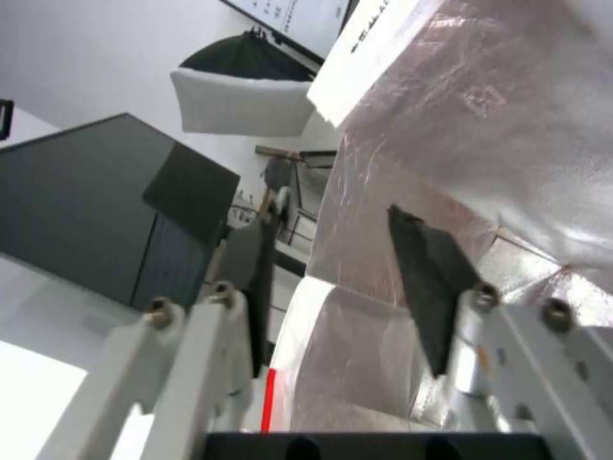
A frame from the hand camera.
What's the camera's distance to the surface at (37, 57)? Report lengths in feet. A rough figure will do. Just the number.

8

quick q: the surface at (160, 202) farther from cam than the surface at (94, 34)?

No.

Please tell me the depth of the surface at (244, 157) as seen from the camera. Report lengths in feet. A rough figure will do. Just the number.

9

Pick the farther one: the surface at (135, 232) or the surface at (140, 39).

surface at (140, 39)

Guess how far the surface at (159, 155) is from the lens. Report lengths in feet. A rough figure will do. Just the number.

4

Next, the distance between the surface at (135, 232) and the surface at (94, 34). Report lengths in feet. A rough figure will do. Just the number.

7

